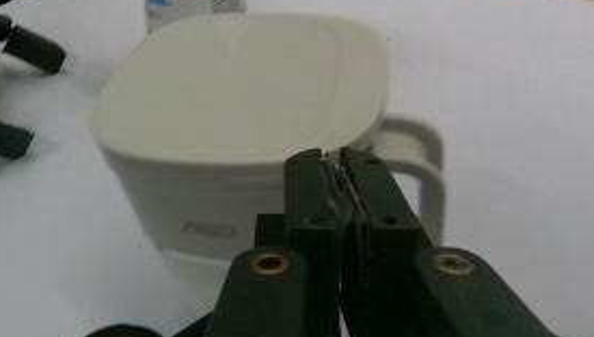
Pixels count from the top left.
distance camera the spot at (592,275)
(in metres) 0.211
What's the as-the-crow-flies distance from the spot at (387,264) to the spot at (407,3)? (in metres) 0.357
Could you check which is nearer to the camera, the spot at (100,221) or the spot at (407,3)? spot at (100,221)
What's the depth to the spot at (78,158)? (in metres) 0.295
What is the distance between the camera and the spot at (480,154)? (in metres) 0.267
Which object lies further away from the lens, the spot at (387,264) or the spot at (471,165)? spot at (471,165)
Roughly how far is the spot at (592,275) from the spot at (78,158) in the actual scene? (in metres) 0.288
